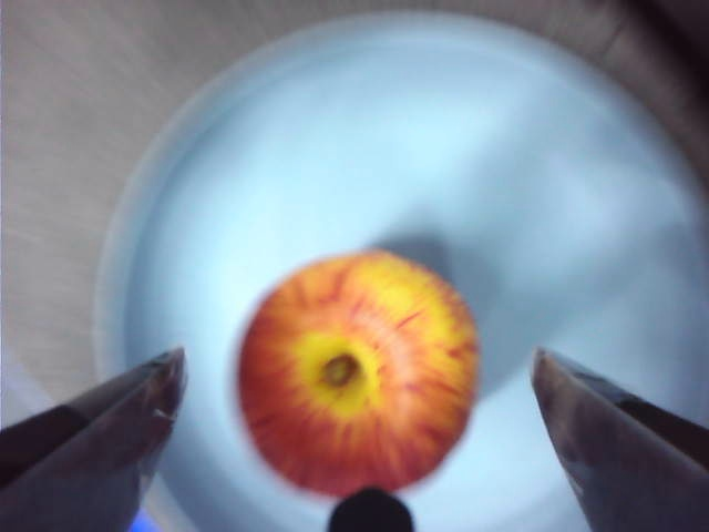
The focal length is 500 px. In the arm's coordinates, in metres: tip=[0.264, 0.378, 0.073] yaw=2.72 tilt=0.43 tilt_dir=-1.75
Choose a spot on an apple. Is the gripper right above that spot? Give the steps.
Apple: pixel (358, 376)
Where the gripper would land: (362, 360)
Error right in the image ≈ 0.000 m
Error up in the image ≈ -0.002 m
Image right, in the arm's axes = (cos(yaw), sin(yaw)) = (cos(2.72), sin(2.72)) = (-0.912, 0.409)
Image up, in the arm's axes = (-sin(yaw), cos(yaw)) = (-0.409, -0.912)
Move = error right × image right + error up × image up = 0.000 × (-0.912, 0.409) + (-0.002) × (-0.409, -0.912) = (0.001, 0.002) m
New position = tip + move = (0.264, 0.378) + (0.001, 0.002) = (0.265, 0.380) m
Distance to move = √(0.001² + 0.002²) = 0.002 m
Lined up (within 0.02 m)? 0.002 < 0.02, so yes
